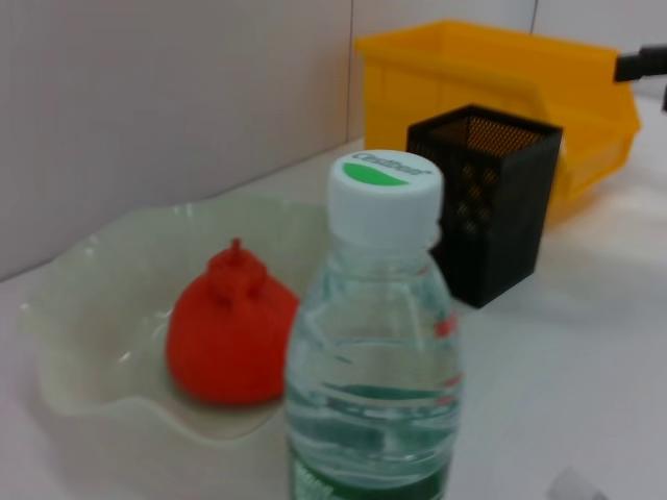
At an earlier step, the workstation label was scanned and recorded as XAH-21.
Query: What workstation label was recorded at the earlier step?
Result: The recorded workstation label was XAH-21.
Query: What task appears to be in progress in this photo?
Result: The camera appears to be viewing objects on a tabletop, possibly for a pick-and-place task, although the exact task is not clear.
Query: Which sits closer to the camera, the bottle at x=375, y=364 or point x=624, y=388, in this frame?
Result: the bottle at x=375, y=364
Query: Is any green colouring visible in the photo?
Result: Yes, green colouring is visible in the photo.
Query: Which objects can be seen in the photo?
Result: The photo shows a clear bottle with a white cap, a pale wavy-edged bowl, a rounded red object, a black mesh holder and a yellow-orange bin.
